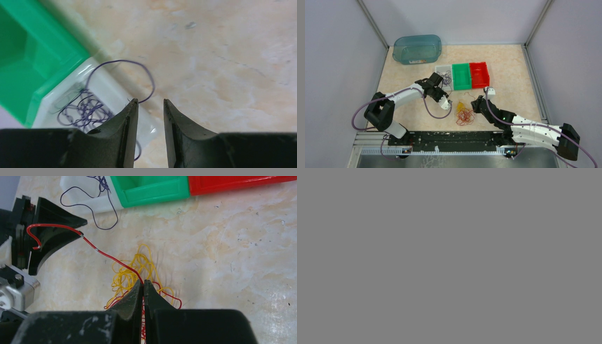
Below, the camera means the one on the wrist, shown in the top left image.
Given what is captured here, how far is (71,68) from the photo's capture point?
0.537 feet

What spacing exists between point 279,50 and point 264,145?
12.3 cm

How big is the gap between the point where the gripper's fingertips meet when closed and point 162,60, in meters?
0.049

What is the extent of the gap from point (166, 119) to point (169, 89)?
65 mm

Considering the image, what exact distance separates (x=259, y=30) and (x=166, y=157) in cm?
24.1

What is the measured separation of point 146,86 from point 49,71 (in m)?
0.191

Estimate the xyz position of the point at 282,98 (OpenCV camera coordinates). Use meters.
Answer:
(0.120, 0.013, 0.137)

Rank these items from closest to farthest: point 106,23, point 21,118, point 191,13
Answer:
1. point 191,13
2. point 106,23
3. point 21,118

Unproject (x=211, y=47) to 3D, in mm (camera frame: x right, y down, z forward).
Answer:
(55, -33, 138)

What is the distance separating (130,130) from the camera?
0.093m

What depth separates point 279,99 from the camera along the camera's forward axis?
13.8cm

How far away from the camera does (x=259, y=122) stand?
0.159m

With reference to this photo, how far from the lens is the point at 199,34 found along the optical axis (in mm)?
136

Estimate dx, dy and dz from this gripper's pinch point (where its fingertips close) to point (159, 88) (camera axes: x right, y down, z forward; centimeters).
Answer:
(1.0, -1.3, 4.1)

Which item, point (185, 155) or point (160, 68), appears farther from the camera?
point (160, 68)

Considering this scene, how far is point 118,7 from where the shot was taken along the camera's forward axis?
152 millimetres

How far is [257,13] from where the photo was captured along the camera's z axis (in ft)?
0.366

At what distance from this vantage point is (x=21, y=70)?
269 mm

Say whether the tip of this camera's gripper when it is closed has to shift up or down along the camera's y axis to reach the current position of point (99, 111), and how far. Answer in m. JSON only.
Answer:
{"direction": "down", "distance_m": 0.027}

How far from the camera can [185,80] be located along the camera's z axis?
168mm

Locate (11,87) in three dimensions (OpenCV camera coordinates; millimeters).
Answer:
(-233, 6, 250)

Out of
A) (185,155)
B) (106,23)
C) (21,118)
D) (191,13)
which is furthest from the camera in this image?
(21,118)

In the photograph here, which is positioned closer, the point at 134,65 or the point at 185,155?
the point at 185,155

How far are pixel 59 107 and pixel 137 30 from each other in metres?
0.144

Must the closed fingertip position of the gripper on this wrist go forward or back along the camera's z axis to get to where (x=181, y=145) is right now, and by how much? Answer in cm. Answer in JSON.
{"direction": "back", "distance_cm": 8.8}

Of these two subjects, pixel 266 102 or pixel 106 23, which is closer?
pixel 266 102

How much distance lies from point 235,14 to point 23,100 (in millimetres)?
322
